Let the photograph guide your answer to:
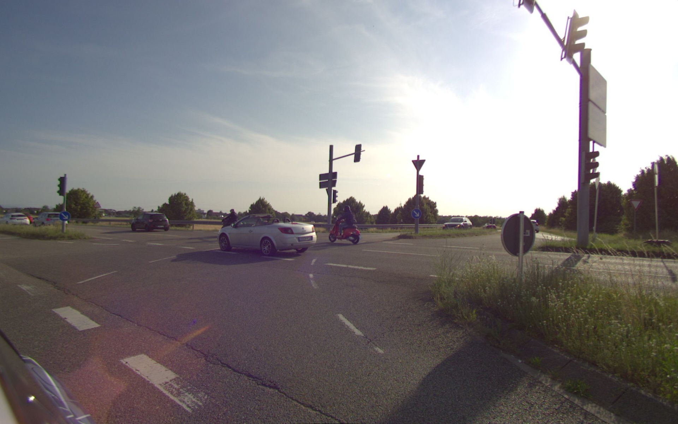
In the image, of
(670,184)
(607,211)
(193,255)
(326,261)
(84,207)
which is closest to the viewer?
(326,261)

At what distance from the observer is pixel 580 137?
43.1 ft

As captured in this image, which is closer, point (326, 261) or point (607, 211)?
point (326, 261)

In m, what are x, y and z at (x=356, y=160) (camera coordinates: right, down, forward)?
(1.85, -3.91, 28.06)

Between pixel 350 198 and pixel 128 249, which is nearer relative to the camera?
pixel 128 249

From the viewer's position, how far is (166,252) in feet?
44.1

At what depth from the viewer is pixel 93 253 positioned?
532 inches

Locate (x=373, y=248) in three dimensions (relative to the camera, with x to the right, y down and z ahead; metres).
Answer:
(1.64, 1.50, 14.62)

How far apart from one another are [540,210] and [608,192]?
34166 mm

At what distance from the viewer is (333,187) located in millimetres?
30463

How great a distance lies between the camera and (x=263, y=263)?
403 inches

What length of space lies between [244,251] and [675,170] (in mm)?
41175

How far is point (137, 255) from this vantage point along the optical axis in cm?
1236

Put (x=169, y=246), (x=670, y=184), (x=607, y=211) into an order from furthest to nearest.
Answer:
(x=607, y=211) → (x=670, y=184) → (x=169, y=246)

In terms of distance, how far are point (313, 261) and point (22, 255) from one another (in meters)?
10.9

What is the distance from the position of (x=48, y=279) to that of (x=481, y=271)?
939cm

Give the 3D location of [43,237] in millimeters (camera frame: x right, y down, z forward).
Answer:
(-16970, 1550, 20612)

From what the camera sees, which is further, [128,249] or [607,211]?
[607,211]

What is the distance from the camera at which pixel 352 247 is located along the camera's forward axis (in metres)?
14.8

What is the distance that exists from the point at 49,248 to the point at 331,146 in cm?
2041

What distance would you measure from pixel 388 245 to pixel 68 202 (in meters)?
55.9

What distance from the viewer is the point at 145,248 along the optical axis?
49.8 feet

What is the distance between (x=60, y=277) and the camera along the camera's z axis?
837 cm
